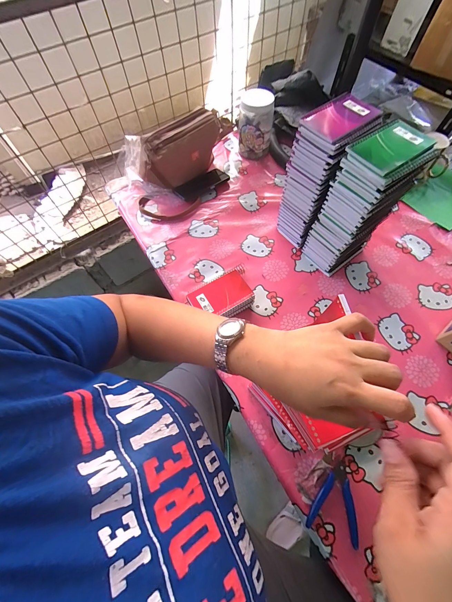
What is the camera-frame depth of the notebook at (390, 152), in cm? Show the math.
Opposite edges: (346, 150), (434, 141)
True size across the line of sight ≈ 15.0 cm
Apparent size = √((434 − 346)² + (150 − 141)²) = 88 px
Focal length ≈ 260 px
Depth = focal length × true size ÷ apparent size = 260 × 15.0 ÷ 88 = 44.3 cm
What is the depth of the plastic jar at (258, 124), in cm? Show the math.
Opposite edges: (258, 87), (252, 160)
True size across the line of sight ≈ 22.8 cm
Apparent size = √((258 − 252)² + (160 − 87)²) = 73 px
Depth = focal length × true size ÷ apparent size = 260 × 22.8 ÷ 73 = 81.2 cm
